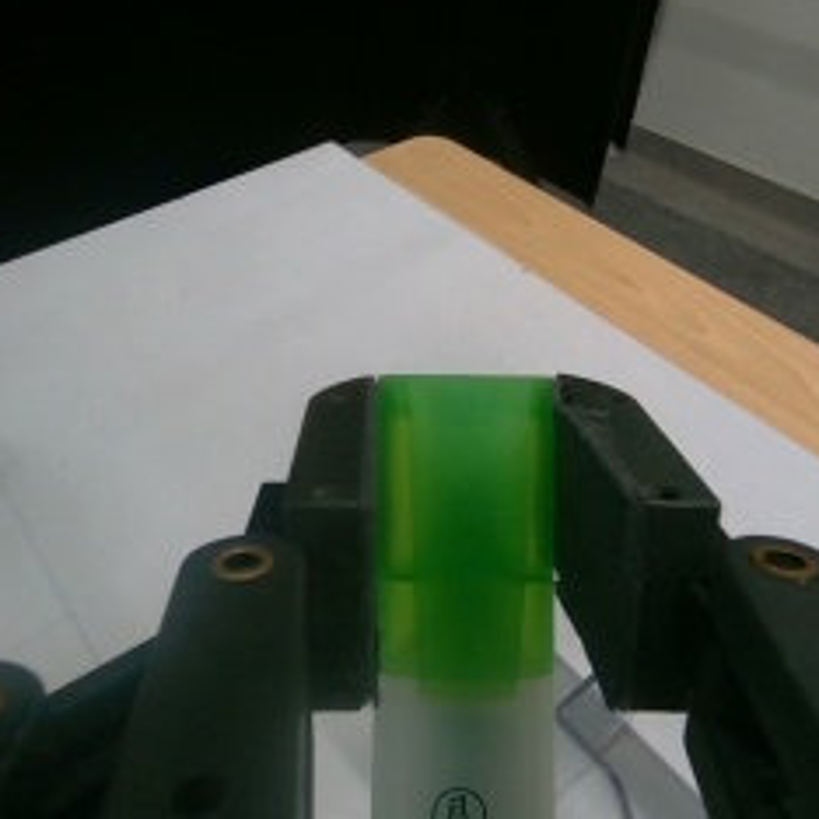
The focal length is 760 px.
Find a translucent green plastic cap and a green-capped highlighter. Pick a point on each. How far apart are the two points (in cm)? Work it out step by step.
Translucent green plastic cap: pixel (463, 425), depth: about 8.9 cm
Green-capped highlighter: pixel (463, 733), depth: about 7.9 cm
Gap across the image: about 3.2 cm
Depth gap = 8.9 - 7.9 = 1.0 cm
Straight-line distance = sqrt(gap across the image^2 + depth gap^2) = sqrt(3.2^2 + 1.0^2) = 3.4 cm
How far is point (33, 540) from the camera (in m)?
0.315
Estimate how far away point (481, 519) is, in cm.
8.7
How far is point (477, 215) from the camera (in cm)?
52.2
